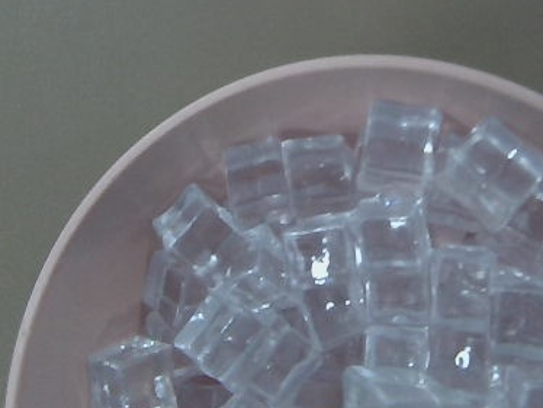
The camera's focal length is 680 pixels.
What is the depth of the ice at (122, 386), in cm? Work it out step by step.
Physical size ≈ 2.5 cm
Endpoints: (90, 388), (171, 384)
Apparent size = √((171 - 90)² + (388 - 384)²) = 81 px
Distance = focal length · physical size / apparent size = 680 · 2.5 / 81 = 21.0 cm
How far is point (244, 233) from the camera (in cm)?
21.9
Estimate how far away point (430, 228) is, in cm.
21.3
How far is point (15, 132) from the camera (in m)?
0.316
